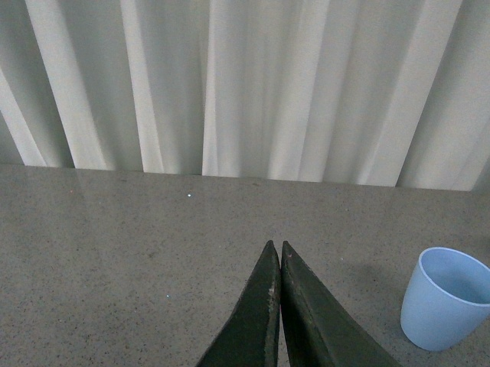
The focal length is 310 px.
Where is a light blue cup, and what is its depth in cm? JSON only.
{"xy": [446, 301], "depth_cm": 29.2}
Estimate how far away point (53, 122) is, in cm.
64.3
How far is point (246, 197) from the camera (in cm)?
61.1
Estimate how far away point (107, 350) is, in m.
0.334
